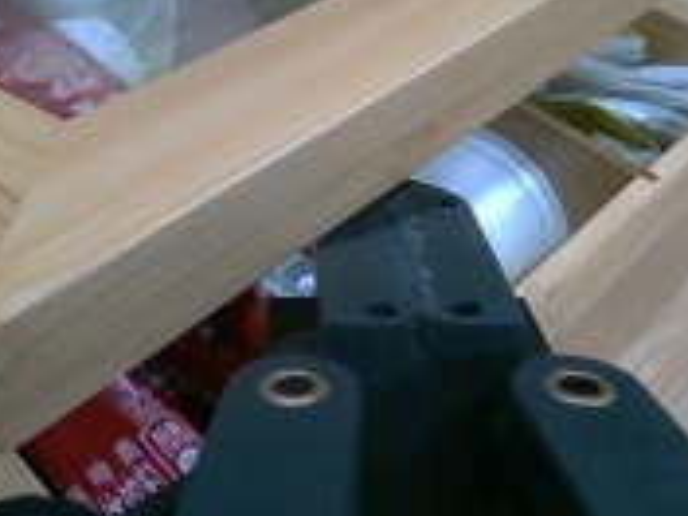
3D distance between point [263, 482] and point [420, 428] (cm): 2.4
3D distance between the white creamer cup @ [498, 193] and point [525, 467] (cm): 14.0
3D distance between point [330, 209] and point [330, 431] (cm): 3.0
